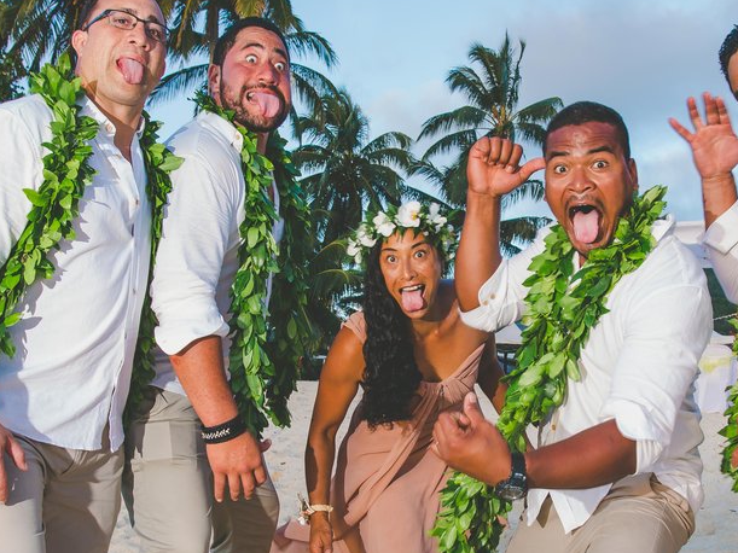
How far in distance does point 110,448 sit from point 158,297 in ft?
1.81

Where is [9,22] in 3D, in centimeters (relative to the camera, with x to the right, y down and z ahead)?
(-923, -656, 2482)

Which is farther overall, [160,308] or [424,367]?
[424,367]

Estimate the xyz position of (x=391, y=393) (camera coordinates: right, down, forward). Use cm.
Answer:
(12, 58, 461)

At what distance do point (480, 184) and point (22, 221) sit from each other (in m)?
1.85

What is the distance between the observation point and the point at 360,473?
463 cm

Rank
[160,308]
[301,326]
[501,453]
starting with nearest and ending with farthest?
[501,453] → [160,308] → [301,326]

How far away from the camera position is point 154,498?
344 centimetres

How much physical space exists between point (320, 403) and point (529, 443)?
50.3 inches

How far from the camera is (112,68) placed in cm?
345

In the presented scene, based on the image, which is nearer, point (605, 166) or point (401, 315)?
point (605, 166)

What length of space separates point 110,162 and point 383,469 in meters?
2.05

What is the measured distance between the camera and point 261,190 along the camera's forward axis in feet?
12.7

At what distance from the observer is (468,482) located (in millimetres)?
3724

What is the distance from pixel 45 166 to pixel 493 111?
32.0 m

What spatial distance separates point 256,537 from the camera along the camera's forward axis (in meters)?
4.07

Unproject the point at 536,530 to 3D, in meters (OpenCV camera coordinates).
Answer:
(0.64, 0.97, 3.50)

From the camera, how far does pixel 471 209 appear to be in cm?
396

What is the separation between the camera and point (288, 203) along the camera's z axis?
431 centimetres

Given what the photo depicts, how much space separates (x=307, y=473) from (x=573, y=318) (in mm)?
1749

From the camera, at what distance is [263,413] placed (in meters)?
3.88

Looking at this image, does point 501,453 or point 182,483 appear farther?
point 182,483

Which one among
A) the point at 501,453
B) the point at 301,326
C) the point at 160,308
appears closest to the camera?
the point at 501,453
